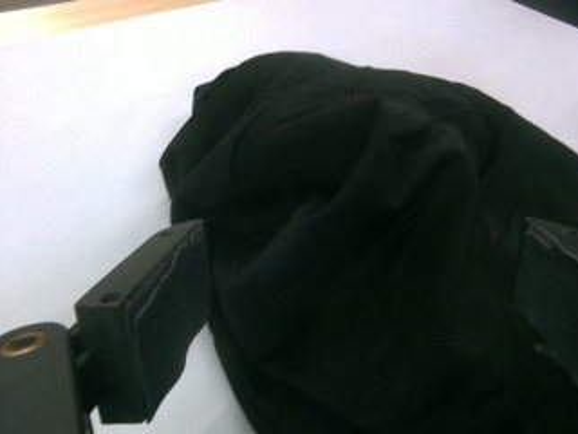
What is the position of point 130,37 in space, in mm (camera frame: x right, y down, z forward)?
(-120, -138, 310)

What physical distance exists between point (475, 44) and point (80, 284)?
383mm

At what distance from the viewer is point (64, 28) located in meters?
0.34

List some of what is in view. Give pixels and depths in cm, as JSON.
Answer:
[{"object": "cloth", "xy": [374, 245], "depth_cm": 11.6}]

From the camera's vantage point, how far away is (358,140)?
0.404ft

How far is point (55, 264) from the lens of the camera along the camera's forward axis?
0.582 ft

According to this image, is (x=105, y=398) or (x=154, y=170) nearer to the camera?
(x=105, y=398)

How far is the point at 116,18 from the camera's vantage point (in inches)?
14.20

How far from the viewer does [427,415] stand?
0.336 ft

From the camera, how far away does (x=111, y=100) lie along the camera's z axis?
0.26 metres

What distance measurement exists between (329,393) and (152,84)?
0.24 metres

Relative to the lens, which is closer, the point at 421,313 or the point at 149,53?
the point at 421,313

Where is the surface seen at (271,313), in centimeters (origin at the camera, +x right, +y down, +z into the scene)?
(-0.5, 2.8, 11.3)

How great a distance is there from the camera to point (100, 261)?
180mm

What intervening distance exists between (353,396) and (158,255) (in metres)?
0.06

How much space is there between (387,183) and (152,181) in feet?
0.46

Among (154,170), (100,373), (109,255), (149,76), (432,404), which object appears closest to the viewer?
(100,373)

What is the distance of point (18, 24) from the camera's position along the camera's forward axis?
34.0 centimetres
